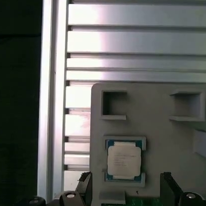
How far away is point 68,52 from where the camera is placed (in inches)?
11.42

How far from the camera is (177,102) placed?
269mm

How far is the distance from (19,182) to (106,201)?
1.060 metres

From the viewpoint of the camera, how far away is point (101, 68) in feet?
0.940

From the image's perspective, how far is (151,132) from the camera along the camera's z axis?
27.1 centimetres

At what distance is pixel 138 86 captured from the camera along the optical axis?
27.5 cm

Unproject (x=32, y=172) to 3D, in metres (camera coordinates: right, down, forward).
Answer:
(-0.393, 0.389, 1.138)

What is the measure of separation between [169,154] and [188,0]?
0.723 feet

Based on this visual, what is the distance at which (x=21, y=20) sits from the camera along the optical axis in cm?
115.4

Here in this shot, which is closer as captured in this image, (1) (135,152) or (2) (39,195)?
(1) (135,152)

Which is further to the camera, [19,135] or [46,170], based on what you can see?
[19,135]

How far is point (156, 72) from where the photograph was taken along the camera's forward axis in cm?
27.9

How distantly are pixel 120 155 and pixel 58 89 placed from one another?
0.126 m

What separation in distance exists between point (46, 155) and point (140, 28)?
225 millimetres

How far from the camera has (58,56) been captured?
0.948 feet

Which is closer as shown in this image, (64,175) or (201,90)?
(201,90)

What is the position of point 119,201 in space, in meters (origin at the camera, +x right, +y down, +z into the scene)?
(0.020, 0.123, 0.249)
